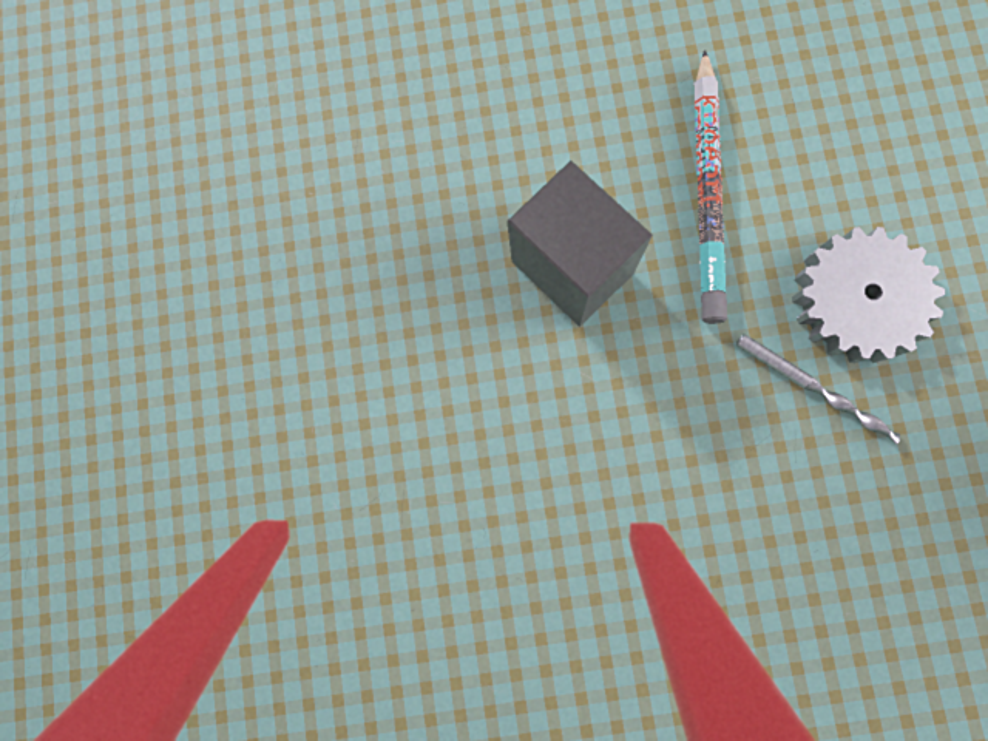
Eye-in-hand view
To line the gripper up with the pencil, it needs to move 0.091 m right.
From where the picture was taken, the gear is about 0.264 m away.
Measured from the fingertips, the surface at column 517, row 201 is 0.203 m away.
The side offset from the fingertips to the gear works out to 0.158 m right.
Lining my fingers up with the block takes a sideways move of 0.032 m right.
